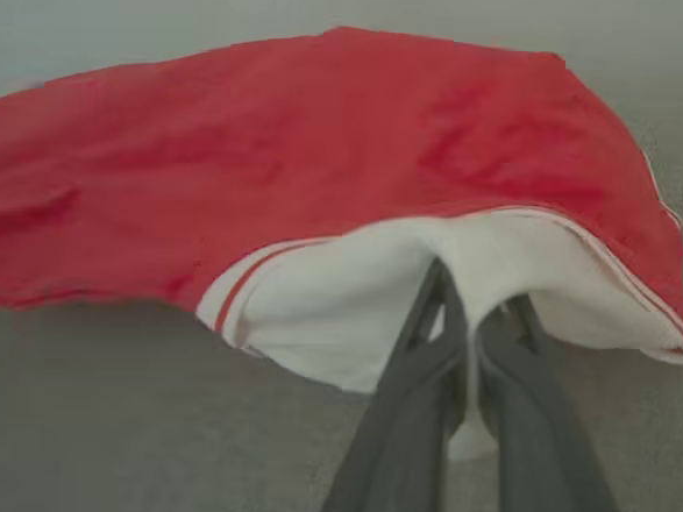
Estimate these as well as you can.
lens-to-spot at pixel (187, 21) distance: 21.1 inches
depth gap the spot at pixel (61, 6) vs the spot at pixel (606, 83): 8.2 inches
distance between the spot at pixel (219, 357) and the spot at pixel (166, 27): 16.3 inches
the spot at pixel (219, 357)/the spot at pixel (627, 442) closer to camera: the spot at pixel (627, 442)
